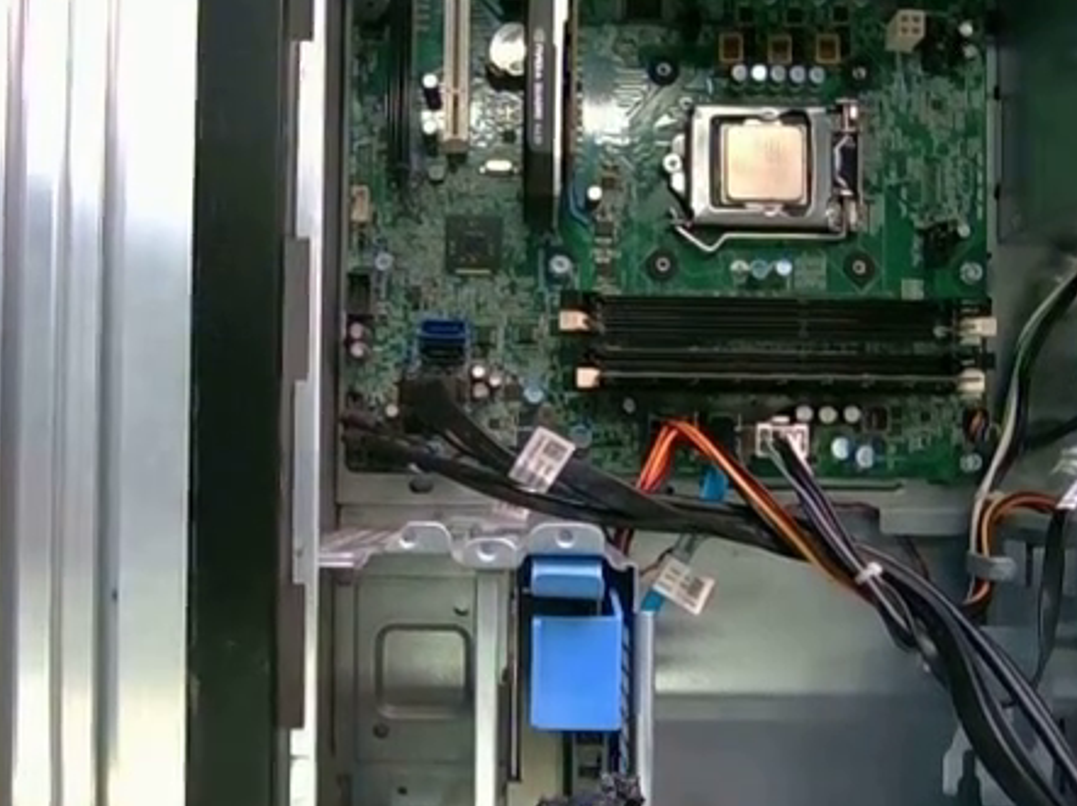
Question: Check this for me: is the blue bracket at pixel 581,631 wider than 3.9 cm? Answer yes or no.
Answer: No.

Question: Judging by depth from the camera, is the green motherboard at pixel 673,103 farther or closer than the blue bracket?
Answer: farther

Question: In the photo, compared with the green motherboard at pixel 673,103, is the blue bracket down or up?
Answer: down

